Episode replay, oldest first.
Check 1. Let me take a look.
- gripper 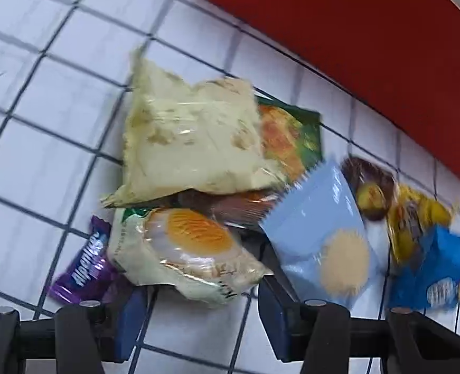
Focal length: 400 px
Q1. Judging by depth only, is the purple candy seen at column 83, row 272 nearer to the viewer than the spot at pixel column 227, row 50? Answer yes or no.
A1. yes

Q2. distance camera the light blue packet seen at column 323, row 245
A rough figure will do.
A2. 19 centimeters

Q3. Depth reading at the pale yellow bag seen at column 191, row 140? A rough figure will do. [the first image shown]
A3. 16 centimeters

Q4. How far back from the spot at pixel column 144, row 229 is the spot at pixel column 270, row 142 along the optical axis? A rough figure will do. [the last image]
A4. 6 centimeters

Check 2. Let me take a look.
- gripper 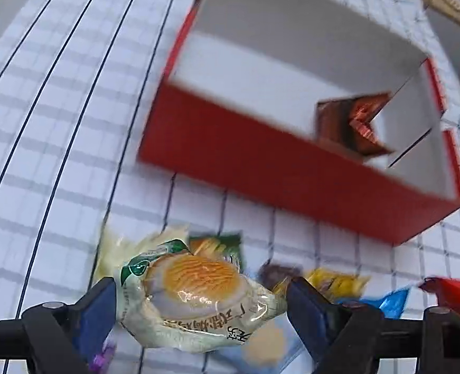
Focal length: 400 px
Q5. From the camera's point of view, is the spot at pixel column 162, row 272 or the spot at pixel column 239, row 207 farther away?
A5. the spot at pixel column 239, row 207

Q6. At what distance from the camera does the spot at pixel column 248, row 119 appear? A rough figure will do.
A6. 26 centimeters

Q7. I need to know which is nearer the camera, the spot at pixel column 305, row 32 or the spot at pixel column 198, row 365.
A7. the spot at pixel column 198, row 365

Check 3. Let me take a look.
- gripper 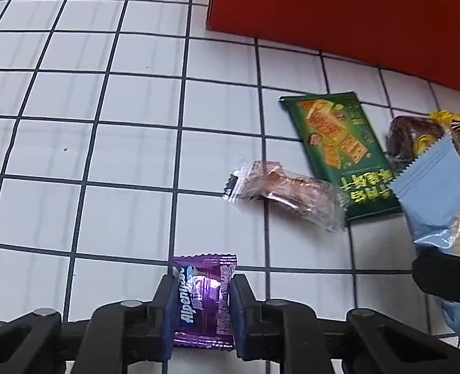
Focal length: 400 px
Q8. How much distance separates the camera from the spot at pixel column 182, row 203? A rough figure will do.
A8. 20 centimeters

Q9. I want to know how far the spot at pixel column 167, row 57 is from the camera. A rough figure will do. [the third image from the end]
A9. 21 centimeters

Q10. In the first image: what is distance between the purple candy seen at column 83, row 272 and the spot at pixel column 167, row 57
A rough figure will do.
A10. 12 centimeters

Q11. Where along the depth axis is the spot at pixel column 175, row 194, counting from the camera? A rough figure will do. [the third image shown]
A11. 20 centimeters

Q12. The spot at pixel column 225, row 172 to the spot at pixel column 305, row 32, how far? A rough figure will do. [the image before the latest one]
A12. 21 centimeters

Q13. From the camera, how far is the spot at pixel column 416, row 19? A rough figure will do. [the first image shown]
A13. 19 centimeters

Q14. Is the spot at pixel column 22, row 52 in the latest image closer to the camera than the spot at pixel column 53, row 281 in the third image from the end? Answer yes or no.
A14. no

